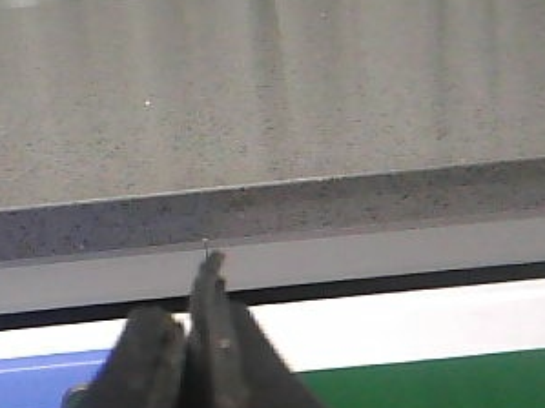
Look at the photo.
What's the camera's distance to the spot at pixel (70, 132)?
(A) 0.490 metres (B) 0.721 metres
B
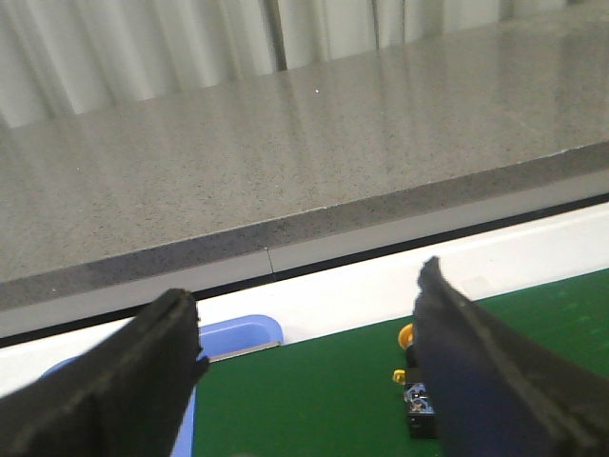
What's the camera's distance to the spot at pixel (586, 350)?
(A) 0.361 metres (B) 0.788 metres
A
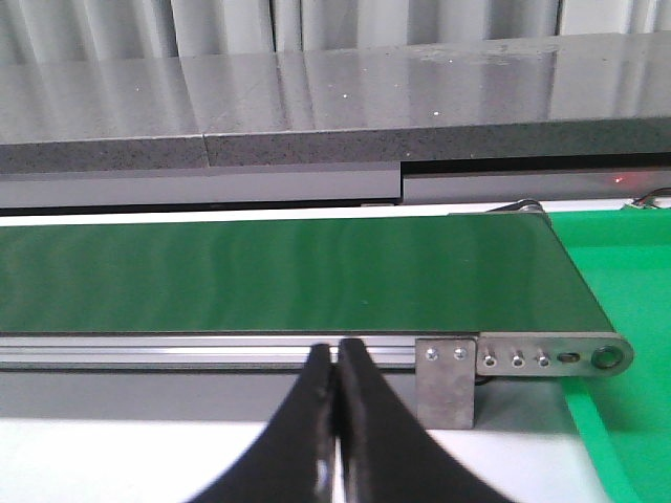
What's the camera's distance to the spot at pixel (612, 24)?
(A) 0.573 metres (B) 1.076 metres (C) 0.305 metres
B
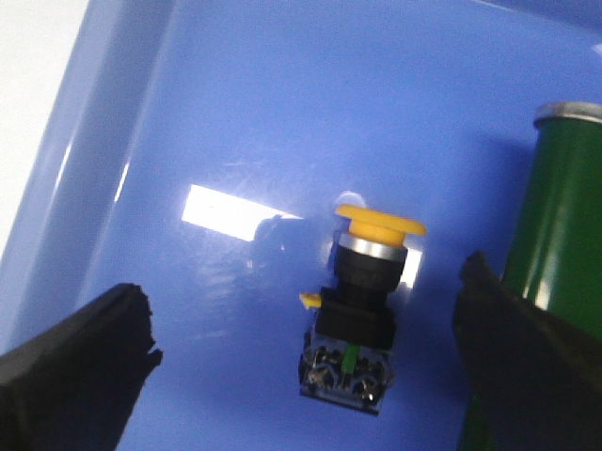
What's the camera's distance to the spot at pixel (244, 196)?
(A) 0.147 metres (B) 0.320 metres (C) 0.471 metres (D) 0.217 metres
D
